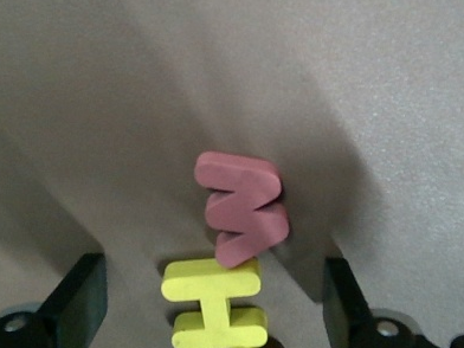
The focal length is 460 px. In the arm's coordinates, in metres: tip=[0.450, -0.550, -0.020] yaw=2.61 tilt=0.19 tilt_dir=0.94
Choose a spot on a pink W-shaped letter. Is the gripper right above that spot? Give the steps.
Pink W-shaped letter: at (243, 208)
Going straight down, the gripper lands at: (215, 287)
Error right in the image ~ 0.011 m
Error up in the image ~ 0.042 m
Image right, in the arm's axes = (cos(yaw), sin(yaw)) = (cos(2.61), sin(2.61)) = (-0.862, 0.507)
Image up, in the arm's axes = (-sin(yaw), cos(yaw)) = (-0.507, -0.862)
Move = error right * image right + error up * image up = 0.011 * (-0.862, 0.507) + 0.042 * (-0.507, -0.862) = (-0.031, -0.031) m
Goal = tip + move = (0.450, -0.550) + (-0.031, -0.031) = (0.419, -0.581) m
Length of the move = sqrt((-0.031)**2 + (-0.031)**2) = 0.044 m
Lined up (within 0.02 m)? 0.044 >= 0.02, so no
